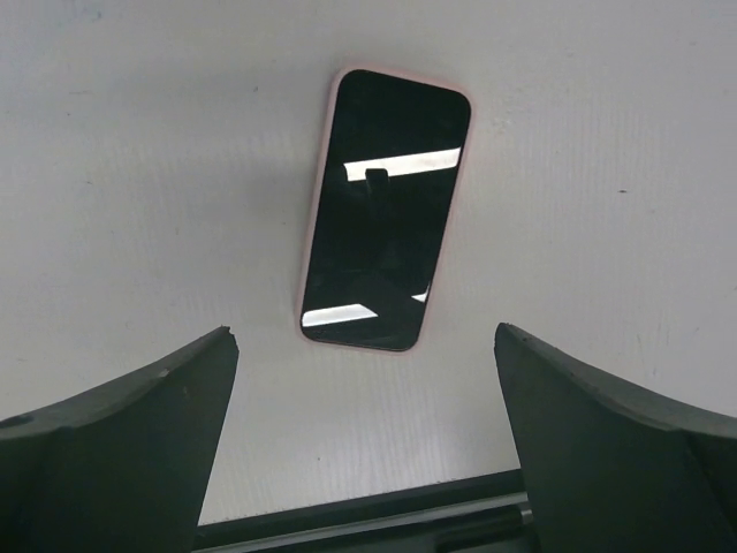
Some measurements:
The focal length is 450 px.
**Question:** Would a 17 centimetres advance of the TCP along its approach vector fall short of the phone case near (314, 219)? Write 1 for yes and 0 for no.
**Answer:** 0

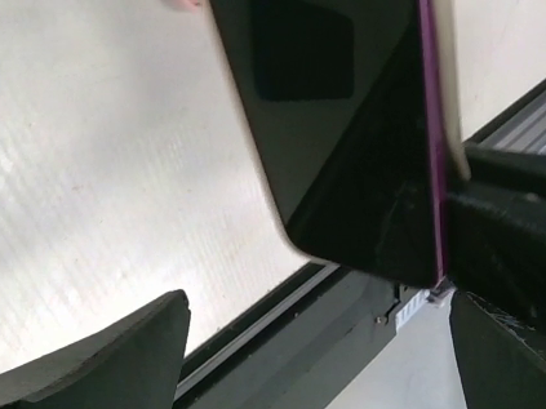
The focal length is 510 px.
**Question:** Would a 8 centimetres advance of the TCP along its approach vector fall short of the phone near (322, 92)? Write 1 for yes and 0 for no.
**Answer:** 0

